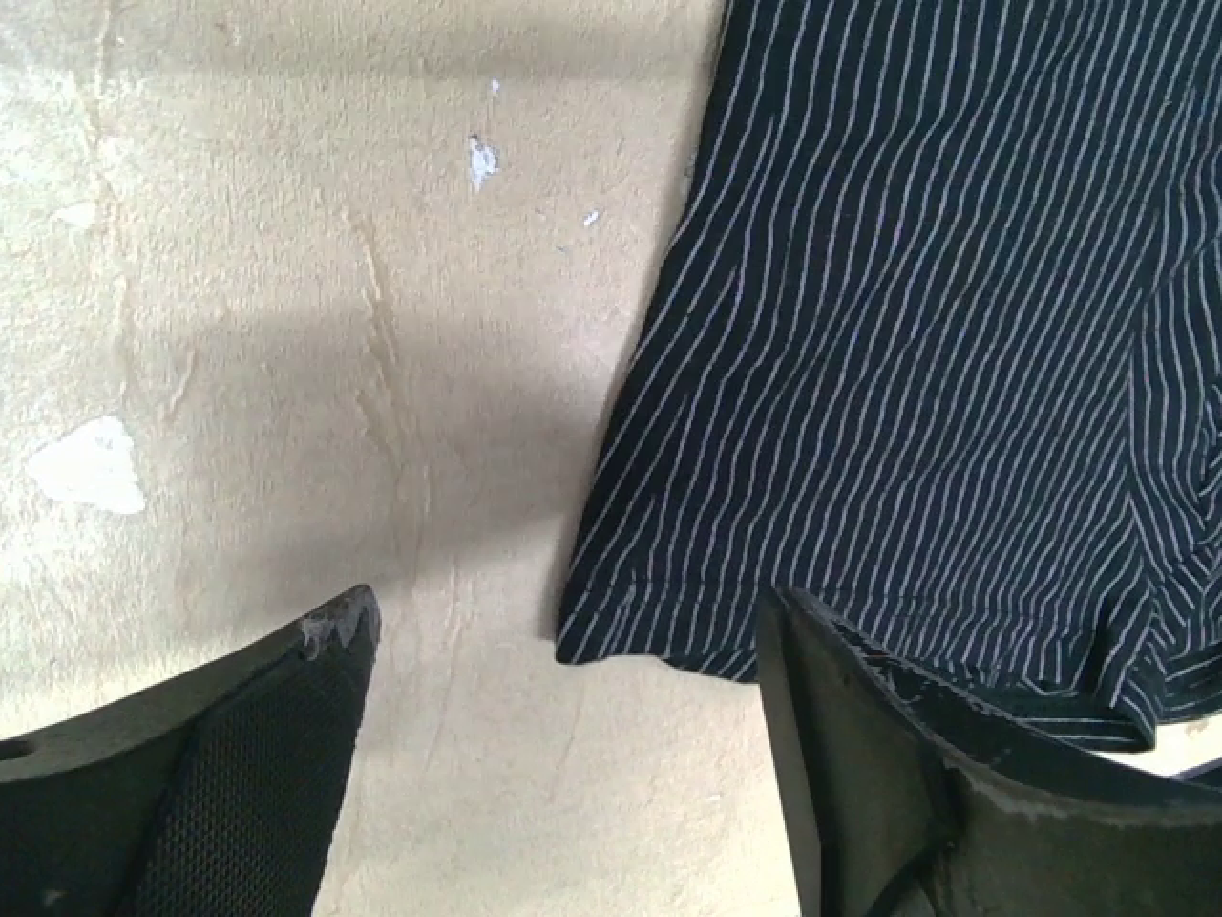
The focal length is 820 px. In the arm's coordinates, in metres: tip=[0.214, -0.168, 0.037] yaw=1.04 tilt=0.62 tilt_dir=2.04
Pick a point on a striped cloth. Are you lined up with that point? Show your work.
Striped cloth: at (1022, 402)
Going straight down, the gripper lands at: (538, 542)
Error right in the image ≈ 0.128 m
Error up in the image ≈ 0.021 m
Image right, in the arm's axes = (cos(yaw), sin(yaw)) = (cos(1.04), sin(1.04)) = (0.506, 0.862)
Image up, in the arm's axes = (-sin(yaw), cos(yaw)) = (-0.862, 0.506)
Move = error right × image right + error up × image up = 0.128 × (0.506, 0.862) + 0.021 × (-0.862, 0.506) = (0.047, 0.121) m
Target = tip + move = (0.214, -0.168) + (0.047, 0.121) = (0.261, -0.047) m
Distance to move = √(0.047² + 0.121²) = 0.130 m
Lined up (within 0.02 m)? 0.130 ≥ 0.02, so no
